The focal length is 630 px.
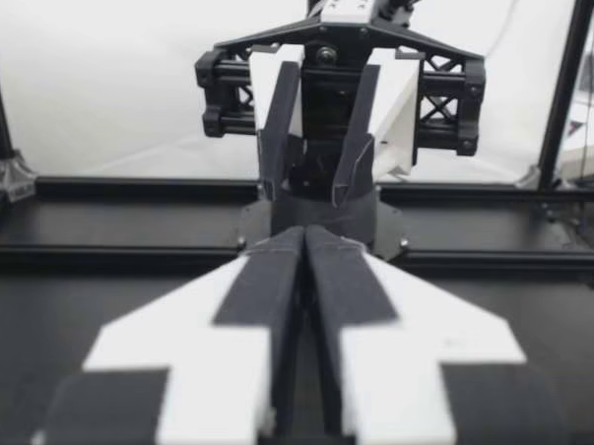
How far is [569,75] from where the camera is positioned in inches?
29.82

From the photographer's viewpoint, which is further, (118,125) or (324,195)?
(118,125)

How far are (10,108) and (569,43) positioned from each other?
2.211ft

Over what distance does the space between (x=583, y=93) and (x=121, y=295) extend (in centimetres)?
86.4

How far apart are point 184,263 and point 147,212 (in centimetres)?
10.7

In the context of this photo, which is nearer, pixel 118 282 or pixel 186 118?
pixel 118 282

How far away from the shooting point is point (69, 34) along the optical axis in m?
0.726

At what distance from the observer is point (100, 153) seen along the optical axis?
81.3 cm

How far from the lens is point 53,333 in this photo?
1.905ft

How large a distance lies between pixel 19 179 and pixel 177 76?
8.80 inches

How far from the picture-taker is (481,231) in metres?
0.739

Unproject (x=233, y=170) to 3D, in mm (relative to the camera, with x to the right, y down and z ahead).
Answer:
(-87, -72, 872)

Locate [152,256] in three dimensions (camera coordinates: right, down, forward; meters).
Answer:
(-0.150, 0.035, 0.656)

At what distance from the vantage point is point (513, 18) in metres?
0.777

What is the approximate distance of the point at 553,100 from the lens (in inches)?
30.70

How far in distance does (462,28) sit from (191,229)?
0.424m

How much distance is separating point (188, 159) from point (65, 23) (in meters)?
0.227

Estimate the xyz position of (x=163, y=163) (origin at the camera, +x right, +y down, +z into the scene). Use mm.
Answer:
(-178, -78, 842)

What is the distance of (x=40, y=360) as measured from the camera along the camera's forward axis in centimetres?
55.3

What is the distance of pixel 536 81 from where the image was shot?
79.1cm
